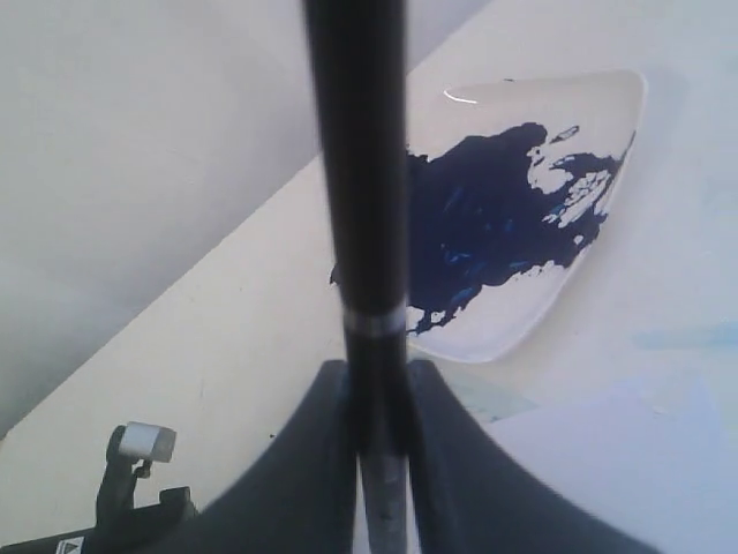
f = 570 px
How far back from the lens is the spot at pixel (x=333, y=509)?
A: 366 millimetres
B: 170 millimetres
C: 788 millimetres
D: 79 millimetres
D
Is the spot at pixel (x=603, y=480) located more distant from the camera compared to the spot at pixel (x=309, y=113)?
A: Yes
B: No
B
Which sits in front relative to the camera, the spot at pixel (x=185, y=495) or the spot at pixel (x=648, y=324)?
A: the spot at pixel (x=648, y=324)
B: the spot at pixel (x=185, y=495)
A
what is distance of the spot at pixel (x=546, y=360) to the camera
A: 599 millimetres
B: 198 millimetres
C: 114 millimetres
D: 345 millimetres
D
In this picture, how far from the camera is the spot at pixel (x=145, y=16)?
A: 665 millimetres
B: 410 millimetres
A
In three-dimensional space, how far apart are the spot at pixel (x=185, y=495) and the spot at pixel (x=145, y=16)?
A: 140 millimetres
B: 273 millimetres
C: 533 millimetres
C
